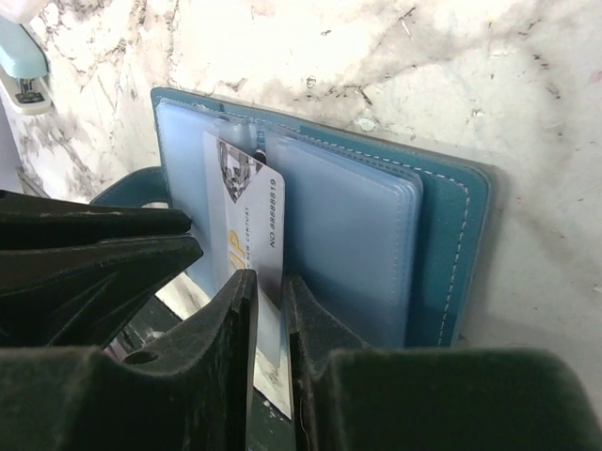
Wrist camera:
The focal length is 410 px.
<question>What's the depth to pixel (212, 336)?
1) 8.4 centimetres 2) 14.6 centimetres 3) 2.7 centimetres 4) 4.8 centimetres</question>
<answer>1) 8.4 centimetres</answer>
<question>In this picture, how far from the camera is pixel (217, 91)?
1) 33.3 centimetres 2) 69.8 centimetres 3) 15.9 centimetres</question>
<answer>3) 15.9 centimetres</answer>
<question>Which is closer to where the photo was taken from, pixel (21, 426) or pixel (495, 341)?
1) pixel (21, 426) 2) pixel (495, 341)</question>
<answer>1) pixel (21, 426)</answer>
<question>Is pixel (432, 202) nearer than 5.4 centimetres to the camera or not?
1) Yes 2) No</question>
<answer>2) No</answer>
